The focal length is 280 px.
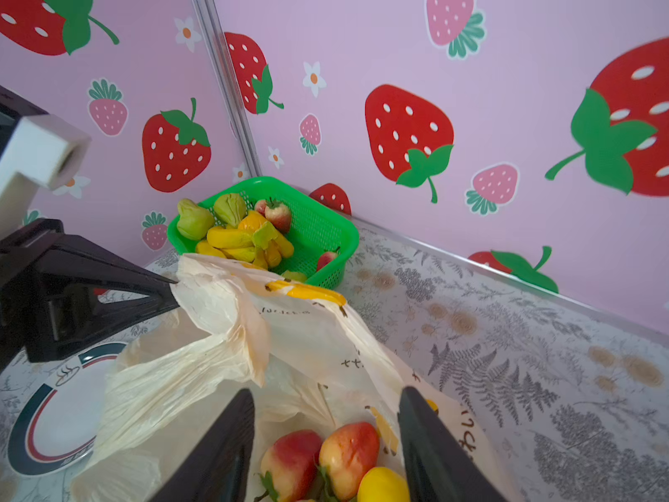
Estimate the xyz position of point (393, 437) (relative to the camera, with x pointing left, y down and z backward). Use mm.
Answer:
(-67, 200, -328)

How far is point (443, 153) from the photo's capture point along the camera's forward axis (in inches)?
19.44

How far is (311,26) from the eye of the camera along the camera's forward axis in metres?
0.517

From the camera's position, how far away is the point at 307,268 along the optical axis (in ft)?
1.889

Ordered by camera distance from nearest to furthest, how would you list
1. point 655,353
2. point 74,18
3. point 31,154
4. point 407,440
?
point 407,440, point 31,154, point 655,353, point 74,18

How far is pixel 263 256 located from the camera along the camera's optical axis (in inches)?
20.29

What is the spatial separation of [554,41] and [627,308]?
1.248ft

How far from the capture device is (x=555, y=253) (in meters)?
0.465

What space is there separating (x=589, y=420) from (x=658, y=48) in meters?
0.392

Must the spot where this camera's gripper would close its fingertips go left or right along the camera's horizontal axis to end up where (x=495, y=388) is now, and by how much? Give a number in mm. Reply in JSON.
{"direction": "right", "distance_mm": 219}

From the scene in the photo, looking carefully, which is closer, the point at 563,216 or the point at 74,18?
the point at 563,216

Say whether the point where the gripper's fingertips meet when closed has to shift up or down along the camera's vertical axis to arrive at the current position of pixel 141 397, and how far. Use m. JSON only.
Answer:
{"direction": "down", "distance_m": 0.028}

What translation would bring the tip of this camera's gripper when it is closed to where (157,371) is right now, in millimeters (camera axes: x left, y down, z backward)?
(96, 15, -60)

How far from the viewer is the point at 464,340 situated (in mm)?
439

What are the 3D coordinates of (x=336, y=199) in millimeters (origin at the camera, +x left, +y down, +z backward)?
(-5, -125, -725)

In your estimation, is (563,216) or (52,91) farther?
(52,91)

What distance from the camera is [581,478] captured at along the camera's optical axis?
31.5cm

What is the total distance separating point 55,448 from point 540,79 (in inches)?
31.48

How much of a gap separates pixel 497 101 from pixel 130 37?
693mm

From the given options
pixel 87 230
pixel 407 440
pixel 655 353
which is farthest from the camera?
pixel 87 230

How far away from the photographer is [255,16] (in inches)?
22.72

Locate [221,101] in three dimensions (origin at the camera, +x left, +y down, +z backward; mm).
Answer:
(303, -373, -732)

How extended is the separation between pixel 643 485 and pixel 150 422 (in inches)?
18.53

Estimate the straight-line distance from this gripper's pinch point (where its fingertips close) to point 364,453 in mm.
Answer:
275

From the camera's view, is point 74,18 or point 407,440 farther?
point 74,18

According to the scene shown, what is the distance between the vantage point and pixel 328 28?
49.9 cm

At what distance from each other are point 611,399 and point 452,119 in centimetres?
41.4
